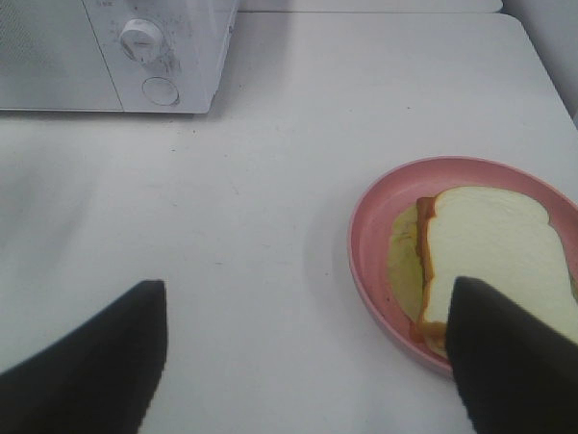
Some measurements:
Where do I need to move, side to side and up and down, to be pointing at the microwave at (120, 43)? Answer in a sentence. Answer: Jog 16.4 centimetres to the left and 3.8 centimetres up.
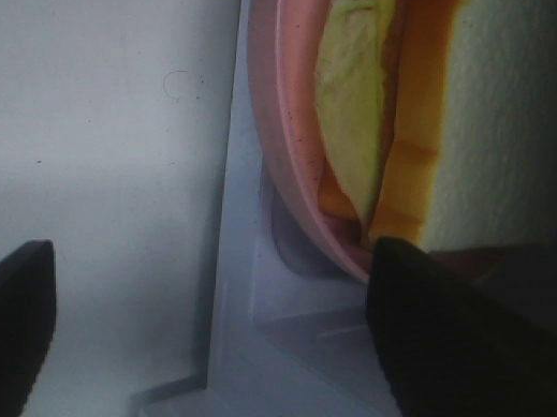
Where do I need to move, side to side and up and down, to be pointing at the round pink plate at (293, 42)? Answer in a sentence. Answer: Jog 3.5 centimetres to the right and 3.1 centimetres up.
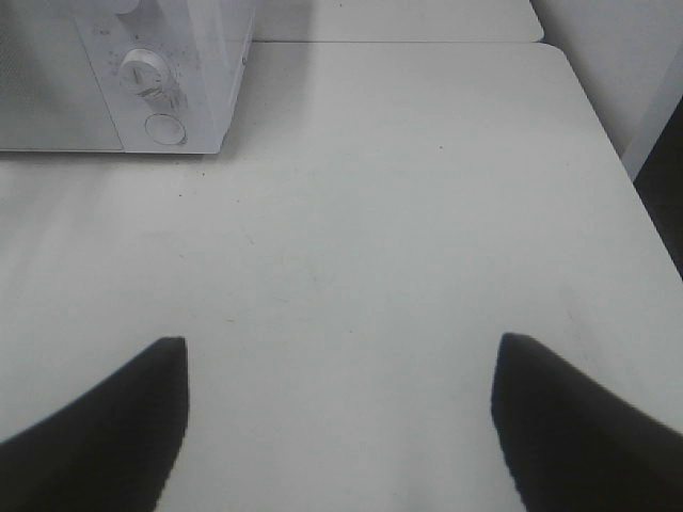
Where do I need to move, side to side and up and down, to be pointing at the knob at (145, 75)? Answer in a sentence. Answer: Jog 15.2 centimetres to the left and 3.9 centimetres up.
